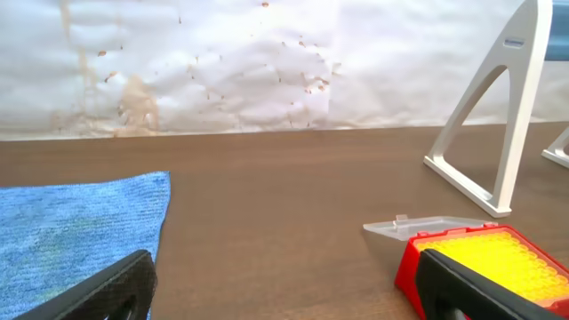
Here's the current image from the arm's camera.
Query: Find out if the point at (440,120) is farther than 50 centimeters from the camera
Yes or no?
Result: Yes.
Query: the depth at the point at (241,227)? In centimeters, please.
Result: Depth: 36.7 centimeters.
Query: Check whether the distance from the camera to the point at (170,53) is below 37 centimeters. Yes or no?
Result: No.
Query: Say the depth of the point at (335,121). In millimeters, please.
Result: That's 665 millimeters.
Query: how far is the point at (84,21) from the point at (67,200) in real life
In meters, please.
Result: Looks like 0.305 meters.
